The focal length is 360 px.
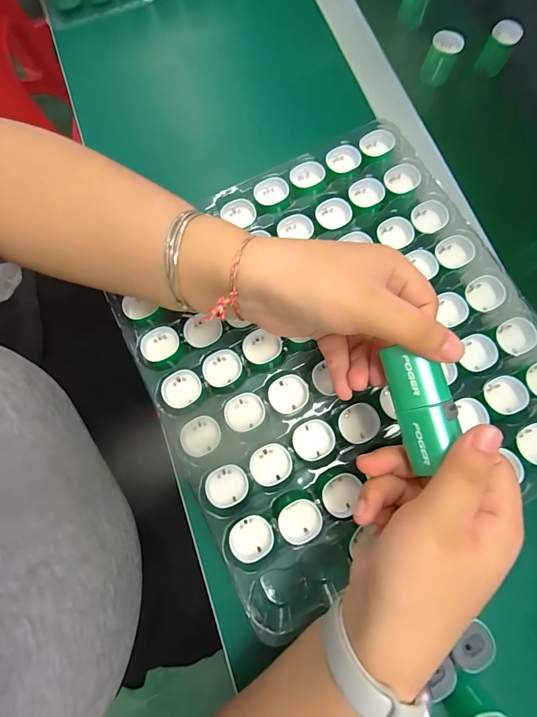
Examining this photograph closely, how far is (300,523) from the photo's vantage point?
10.58 inches

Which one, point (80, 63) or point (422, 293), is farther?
point (80, 63)

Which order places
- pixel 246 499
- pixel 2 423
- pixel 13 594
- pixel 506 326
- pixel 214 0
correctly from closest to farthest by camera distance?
pixel 13 594
pixel 2 423
pixel 246 499
pixel 506 326
pixel 214 0

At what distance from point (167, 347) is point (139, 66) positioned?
34.6 cm

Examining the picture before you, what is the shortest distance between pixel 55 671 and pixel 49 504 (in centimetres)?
7.4

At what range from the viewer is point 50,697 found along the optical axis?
0.533 ft

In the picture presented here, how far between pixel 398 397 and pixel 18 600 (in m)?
0.209

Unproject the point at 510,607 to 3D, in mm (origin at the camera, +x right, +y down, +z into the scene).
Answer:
(191, 197, 288)

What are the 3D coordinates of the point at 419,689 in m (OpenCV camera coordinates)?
(0.072, 0.157, 0.172)

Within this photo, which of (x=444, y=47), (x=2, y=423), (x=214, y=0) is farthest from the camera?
(x=214, y=0)

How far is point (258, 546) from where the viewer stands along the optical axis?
26.3 centimetres

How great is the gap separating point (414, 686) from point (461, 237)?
0.302 meters

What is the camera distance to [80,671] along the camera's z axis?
175mm

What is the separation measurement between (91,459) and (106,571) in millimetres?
67

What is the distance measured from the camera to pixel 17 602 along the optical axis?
167 mm

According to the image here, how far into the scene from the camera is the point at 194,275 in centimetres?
21.0

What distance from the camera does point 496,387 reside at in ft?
0.930

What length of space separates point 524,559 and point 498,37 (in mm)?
495

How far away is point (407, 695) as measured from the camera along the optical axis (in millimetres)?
169

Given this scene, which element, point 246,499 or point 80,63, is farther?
point 80,63

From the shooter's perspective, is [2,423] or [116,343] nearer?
[2,423]

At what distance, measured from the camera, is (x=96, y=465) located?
0.237 m

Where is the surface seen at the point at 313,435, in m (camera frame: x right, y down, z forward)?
(0.035, 0.059, 0.282)
